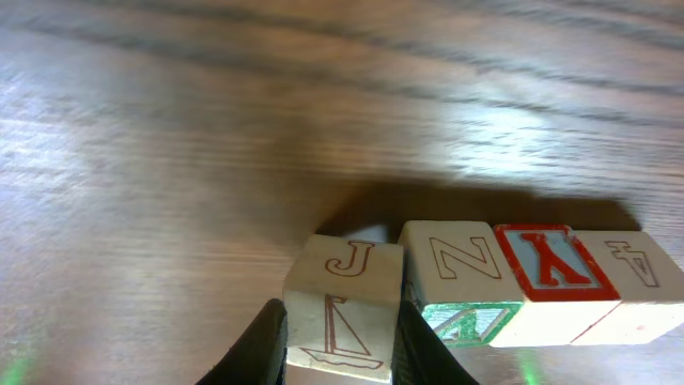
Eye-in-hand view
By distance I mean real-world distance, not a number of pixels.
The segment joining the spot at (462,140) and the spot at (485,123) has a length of 0.7 centimeters.
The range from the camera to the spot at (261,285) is 13.6 centimeters.
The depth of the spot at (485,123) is 9.0 centimeters.
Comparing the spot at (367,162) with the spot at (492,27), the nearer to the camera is the spot at (492,27).
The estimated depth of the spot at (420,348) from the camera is 6.8 centimeters.
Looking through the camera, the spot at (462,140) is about 9.3 centimeters away.
